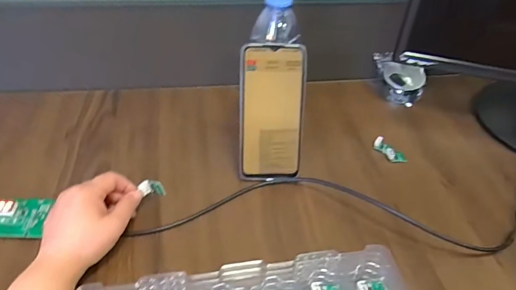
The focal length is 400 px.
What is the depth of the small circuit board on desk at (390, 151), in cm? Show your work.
Edges: (376, 138), (406, 162)
Actual size parallel to the image plane ≈ 5.3 cm
Size in the image = √((406 - 376)² + (162 - 138)²) = 38 px
Distance = focal length · actual size / size in the image = 400 · 5.3 / 38 = 55.8 cm
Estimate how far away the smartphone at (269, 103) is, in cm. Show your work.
Edges: (273, 43), (273, 176)
Actual size parallel to the image plane ≈ 16.0 cm
Size in the image = 176 - 43 = 133 px
Distance = focal length · actual size / size in the image = 400 · 16.0 / 133 = 48.1 cm
